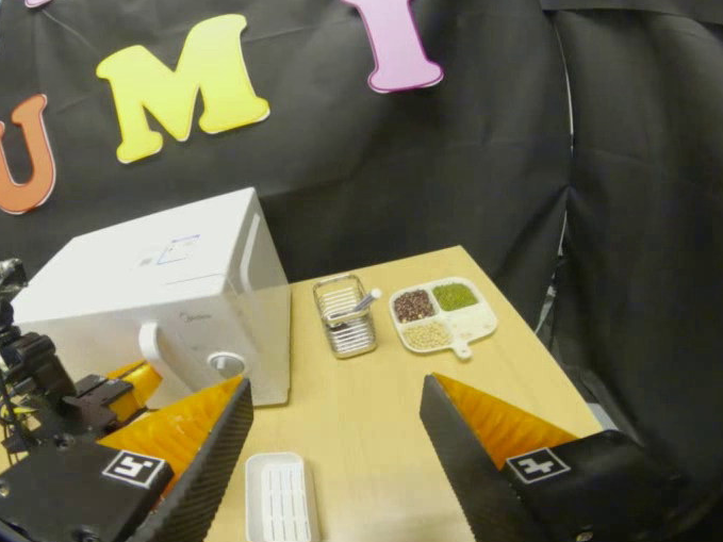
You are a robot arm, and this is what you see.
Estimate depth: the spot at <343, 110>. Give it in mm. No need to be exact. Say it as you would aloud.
six hundred thirty-two millimetres
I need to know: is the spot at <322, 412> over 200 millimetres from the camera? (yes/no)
yes
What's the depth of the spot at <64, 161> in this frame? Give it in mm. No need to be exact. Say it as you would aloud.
five hundred thirty-three millimetres
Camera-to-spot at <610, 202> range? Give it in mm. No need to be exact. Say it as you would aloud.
six hundred sixty-four millimetres
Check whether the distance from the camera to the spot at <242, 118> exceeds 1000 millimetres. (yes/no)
no
